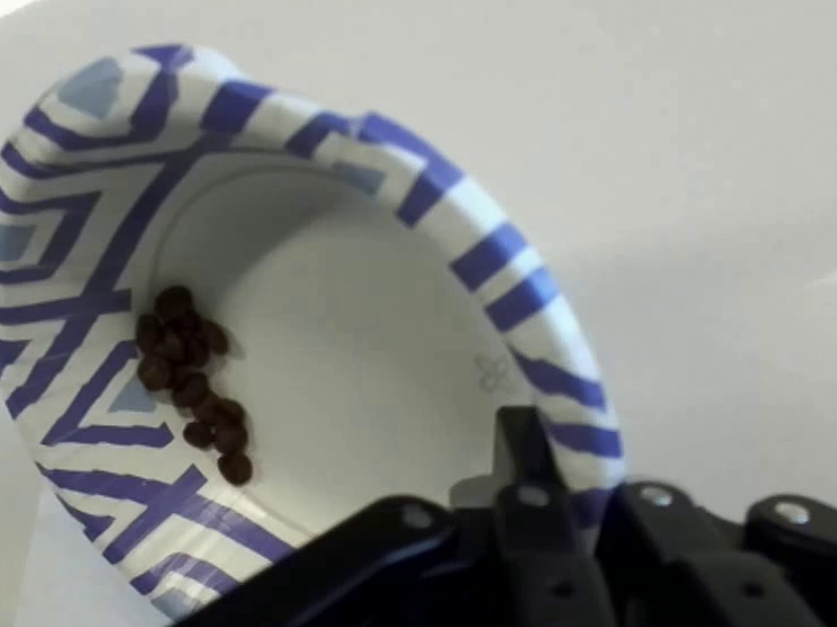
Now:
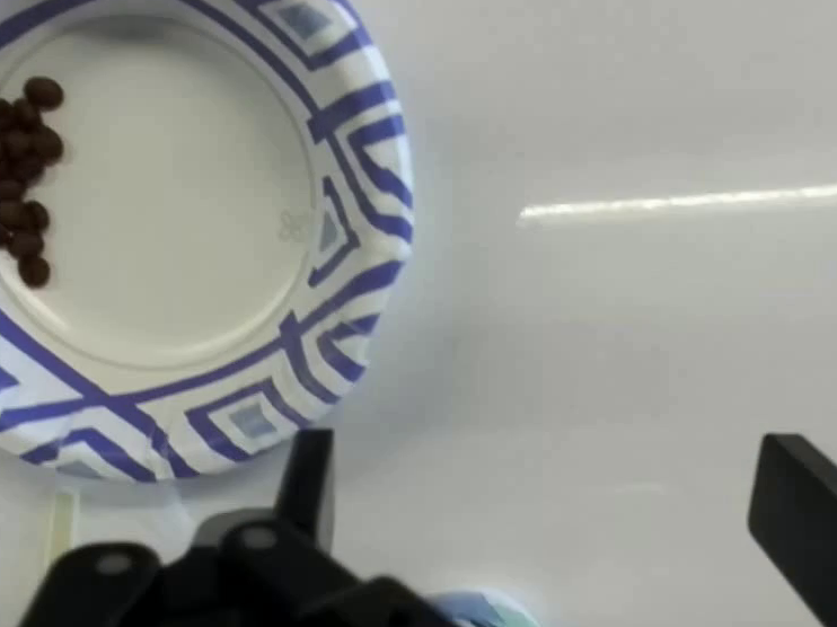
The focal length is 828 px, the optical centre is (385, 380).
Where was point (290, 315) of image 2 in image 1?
hidden
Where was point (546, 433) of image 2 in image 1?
out of view
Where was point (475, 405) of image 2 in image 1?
hidden
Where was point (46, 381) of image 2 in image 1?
hidden
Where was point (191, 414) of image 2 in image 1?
hidden
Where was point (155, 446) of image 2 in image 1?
out of view
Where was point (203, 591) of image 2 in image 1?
on the gripper
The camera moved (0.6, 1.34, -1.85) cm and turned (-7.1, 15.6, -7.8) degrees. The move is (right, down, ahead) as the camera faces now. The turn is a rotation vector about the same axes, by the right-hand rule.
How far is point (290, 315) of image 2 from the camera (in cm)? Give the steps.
Same point in image 1: hidden, so can't triangulate
Depth by eye ~ 23.9 cm
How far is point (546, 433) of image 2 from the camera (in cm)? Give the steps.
Same point in image 1: out of view, so can't triangulate
Depth by eye ~ 25.2 cm
